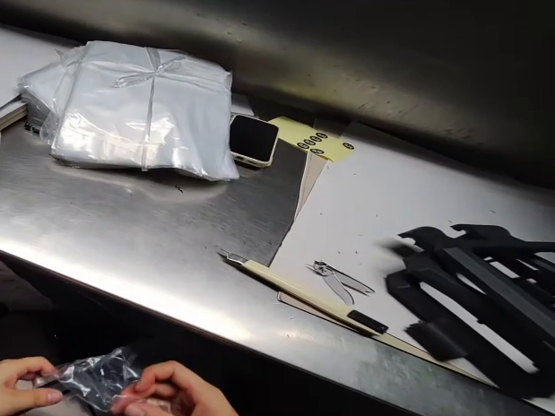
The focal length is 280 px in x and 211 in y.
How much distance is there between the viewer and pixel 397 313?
350 millimetres

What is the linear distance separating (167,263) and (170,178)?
0.155 metres

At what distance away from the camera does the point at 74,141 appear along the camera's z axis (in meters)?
0.271

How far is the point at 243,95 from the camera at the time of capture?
1.983 ft

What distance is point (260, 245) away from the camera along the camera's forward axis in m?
0.332

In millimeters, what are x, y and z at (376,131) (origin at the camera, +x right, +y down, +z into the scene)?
(136, -164, 685)

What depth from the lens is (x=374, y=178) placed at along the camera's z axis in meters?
0.553

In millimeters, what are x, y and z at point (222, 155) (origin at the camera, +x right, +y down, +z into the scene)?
(-55, -85, 381)

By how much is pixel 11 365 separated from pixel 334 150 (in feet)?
1.881

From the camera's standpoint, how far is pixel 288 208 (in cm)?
40.6

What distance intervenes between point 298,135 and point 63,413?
63.1cm

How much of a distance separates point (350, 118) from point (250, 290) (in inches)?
19.76

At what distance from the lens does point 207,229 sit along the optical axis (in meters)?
0.309

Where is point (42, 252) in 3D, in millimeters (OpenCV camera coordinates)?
(-169, 44, 182)

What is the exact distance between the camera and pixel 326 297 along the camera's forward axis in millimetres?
315

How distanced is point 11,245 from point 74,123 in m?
0.200

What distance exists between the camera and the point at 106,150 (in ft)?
0.950
